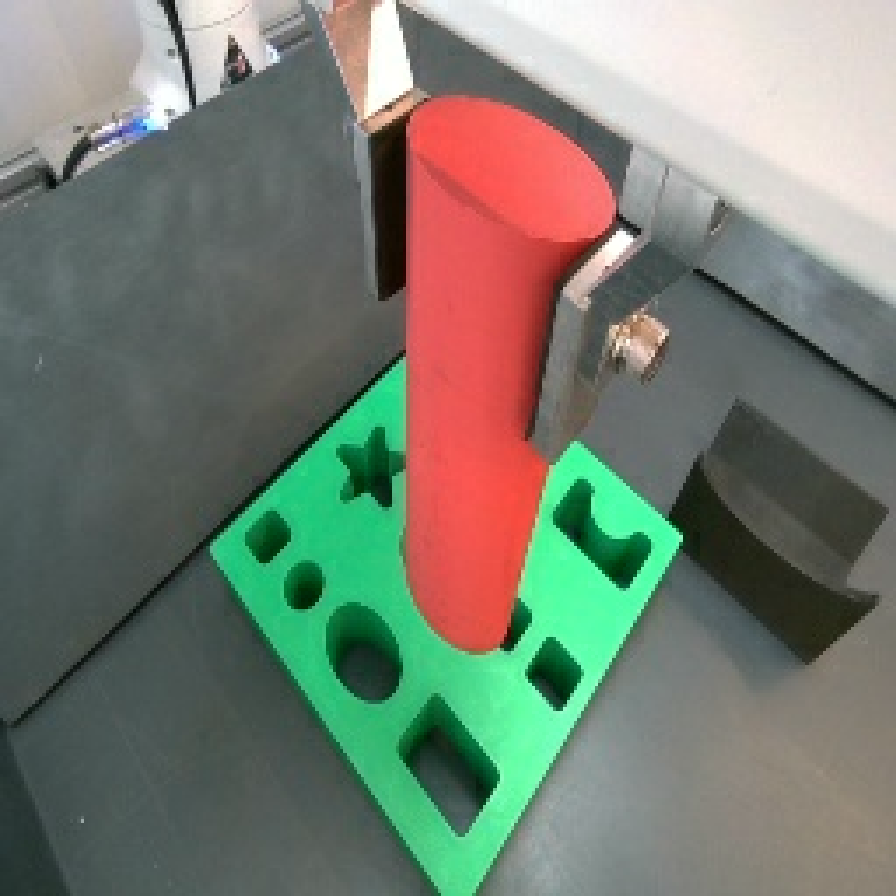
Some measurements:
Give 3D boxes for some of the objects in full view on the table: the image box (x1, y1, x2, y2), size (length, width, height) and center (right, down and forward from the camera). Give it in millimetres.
- black curved block: [672, 402, 886, 662], [118, 103, 62], [245, 39, 409] mm

